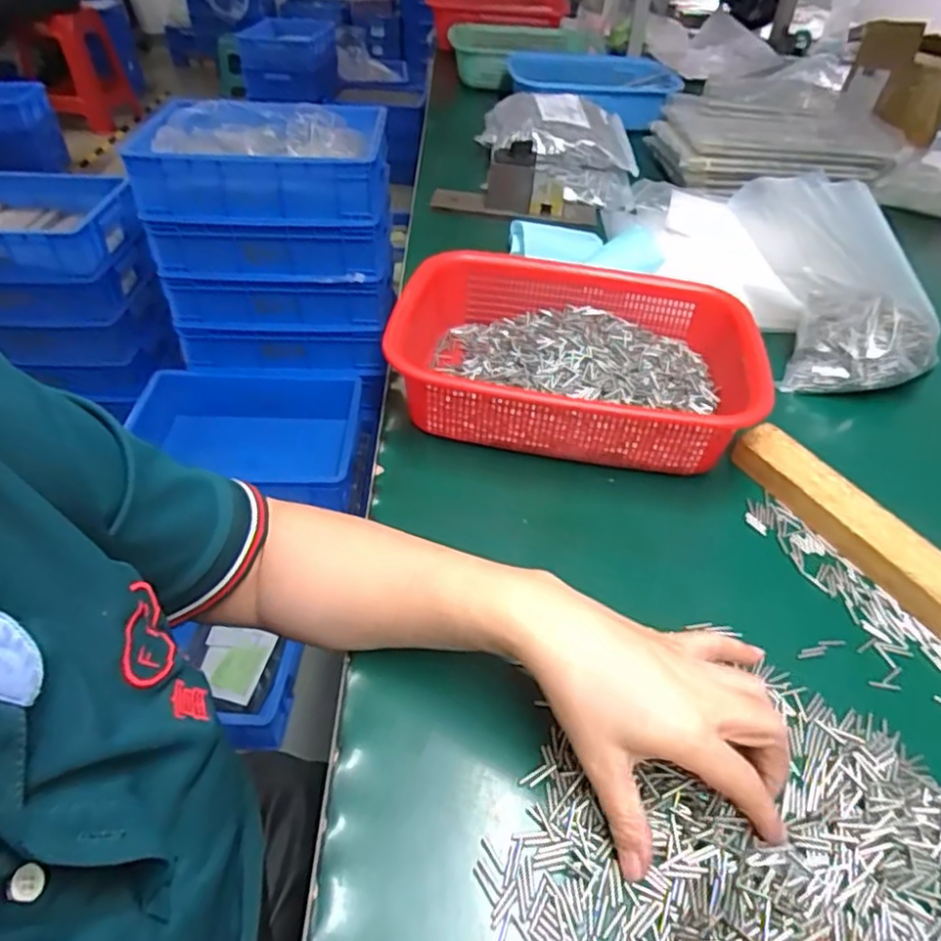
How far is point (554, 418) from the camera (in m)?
0.517
